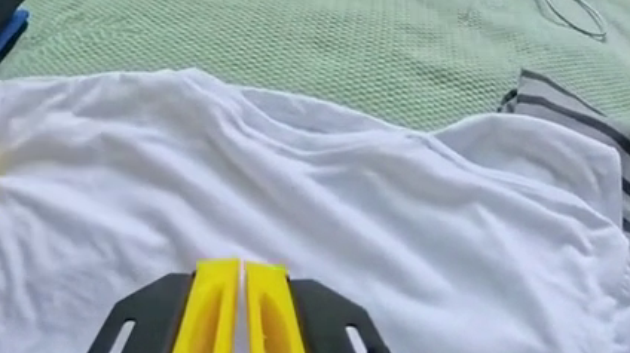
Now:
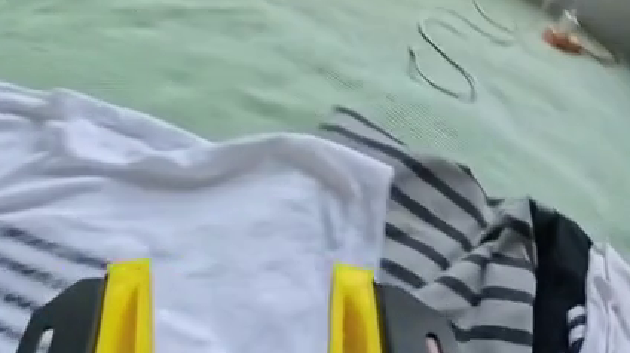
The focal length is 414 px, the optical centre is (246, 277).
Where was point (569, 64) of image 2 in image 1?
out of view
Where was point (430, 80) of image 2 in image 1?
[564, 19]
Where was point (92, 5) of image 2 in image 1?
out of view
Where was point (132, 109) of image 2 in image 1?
[290, 92]
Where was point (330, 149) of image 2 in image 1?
[551, 130]
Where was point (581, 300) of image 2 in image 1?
out of view
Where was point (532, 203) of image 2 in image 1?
out of view
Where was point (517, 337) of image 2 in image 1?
out of view
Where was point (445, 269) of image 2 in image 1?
out of view
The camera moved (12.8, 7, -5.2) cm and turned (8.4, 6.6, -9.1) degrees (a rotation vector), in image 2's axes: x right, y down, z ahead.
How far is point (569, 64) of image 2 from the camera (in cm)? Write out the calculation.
Match in image 1: out of view, so can't triangulate
Depth by eye ~ 64.0 cm
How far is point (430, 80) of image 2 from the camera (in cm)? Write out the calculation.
Match in image 1: (564, 19)
Lens distortion: too large to triangulate
Depth by eye ~ 48.0 cm
